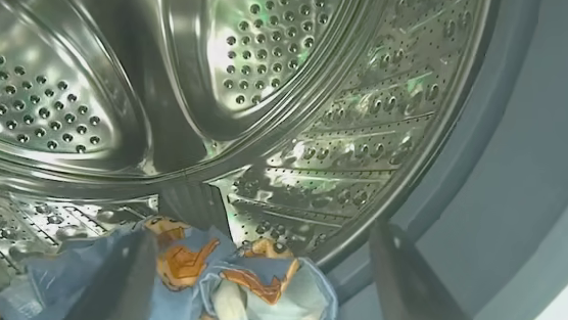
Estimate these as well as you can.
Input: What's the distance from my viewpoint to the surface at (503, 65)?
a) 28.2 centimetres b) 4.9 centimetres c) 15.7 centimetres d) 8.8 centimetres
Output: c) 15.7 centimetres
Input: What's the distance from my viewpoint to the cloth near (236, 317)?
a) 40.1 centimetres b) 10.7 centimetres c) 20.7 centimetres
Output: c) 20.7 centimetres
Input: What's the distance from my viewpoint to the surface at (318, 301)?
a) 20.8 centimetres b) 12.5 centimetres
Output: a) 20.8 centimetres
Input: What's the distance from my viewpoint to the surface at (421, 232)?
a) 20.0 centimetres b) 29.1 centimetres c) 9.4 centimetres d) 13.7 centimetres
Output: a) 20.0 centimetres
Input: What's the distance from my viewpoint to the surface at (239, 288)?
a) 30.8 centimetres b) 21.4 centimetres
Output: b) 21.4 centimetres
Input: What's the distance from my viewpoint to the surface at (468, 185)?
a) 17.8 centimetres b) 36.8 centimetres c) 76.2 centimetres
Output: a) 17.8 centimetres
